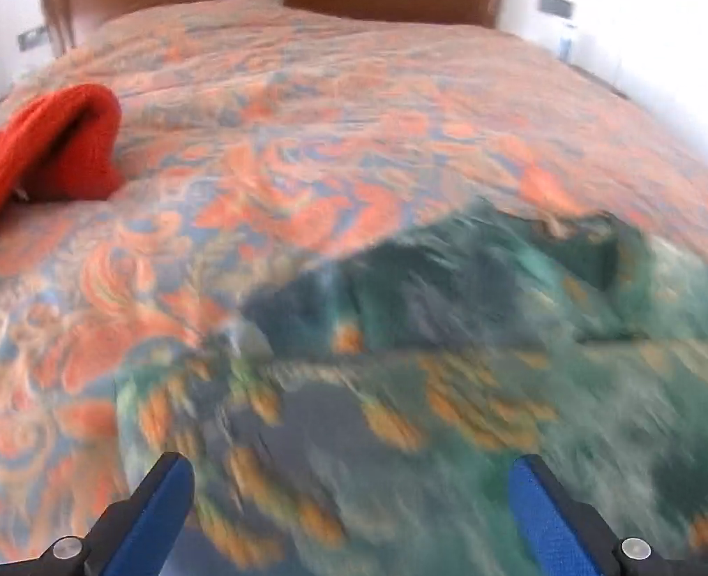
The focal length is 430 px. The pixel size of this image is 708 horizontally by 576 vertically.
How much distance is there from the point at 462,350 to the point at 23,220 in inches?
18.21

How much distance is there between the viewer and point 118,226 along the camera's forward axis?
1.091ft

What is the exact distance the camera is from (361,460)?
0.200 m

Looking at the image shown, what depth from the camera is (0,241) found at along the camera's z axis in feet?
1.135

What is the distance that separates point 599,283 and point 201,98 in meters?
0.629

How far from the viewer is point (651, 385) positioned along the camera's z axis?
23.5 centimetres

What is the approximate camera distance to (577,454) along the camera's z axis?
0.200m

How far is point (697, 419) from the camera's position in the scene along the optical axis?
0.686 feet

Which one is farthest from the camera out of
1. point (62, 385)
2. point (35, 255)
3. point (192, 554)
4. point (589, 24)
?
point (589, 24)

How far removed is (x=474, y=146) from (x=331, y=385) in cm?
35.8

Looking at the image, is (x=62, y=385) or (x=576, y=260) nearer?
(x=62, y=385)

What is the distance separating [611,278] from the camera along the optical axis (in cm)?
31.8

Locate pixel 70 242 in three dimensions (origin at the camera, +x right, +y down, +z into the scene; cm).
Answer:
(-24.6, -4.8, 32.2)

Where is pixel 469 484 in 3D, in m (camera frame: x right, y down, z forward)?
(0.057, 0.094, 0.191)

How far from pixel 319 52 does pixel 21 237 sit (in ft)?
2.719

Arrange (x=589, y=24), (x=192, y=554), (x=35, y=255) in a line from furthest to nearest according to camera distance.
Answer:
(x=589, y=24) > (x=35, y=255) > (x=192, y=554)

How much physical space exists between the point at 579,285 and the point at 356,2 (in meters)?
1.625

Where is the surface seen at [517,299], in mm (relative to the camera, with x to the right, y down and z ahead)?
(111, 5, 281)

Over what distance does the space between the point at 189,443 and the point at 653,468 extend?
0.840 feet

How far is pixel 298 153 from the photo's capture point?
1.430 ft

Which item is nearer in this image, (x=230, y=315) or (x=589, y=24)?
(x=230, y=315)

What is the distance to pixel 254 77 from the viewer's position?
0.737m
